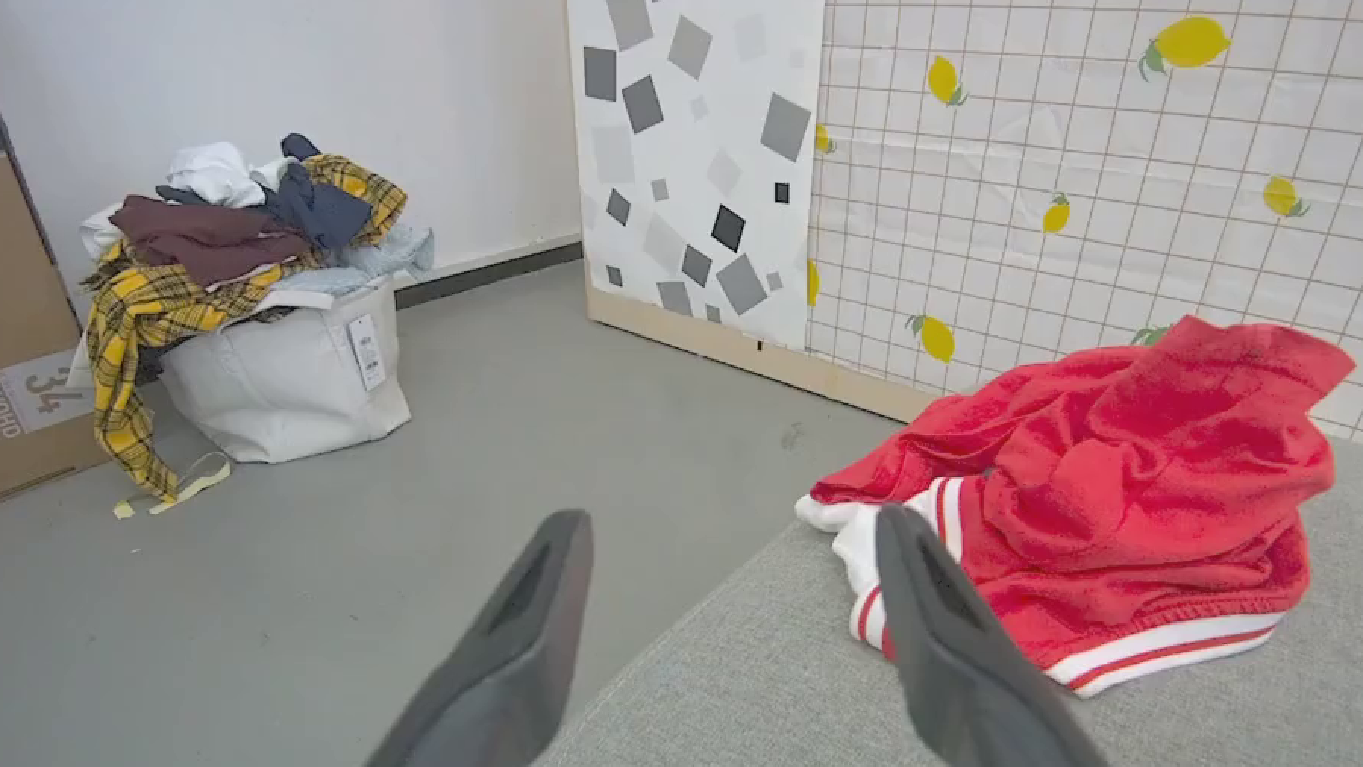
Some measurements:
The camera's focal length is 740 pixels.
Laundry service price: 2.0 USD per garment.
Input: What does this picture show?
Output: A gripper's two dark fingers are in front of a red and white garment on a grey fabric surface, with an overfilled white bag of clothes on the grey floor behind.
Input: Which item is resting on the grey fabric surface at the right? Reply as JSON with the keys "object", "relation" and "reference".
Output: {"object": "red and white garment", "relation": "on", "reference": "grey fabric surface"}
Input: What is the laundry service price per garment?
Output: The laundry service price is 2.0 USD per garment.
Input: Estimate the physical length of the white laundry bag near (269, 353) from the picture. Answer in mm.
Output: 342mm end to end.
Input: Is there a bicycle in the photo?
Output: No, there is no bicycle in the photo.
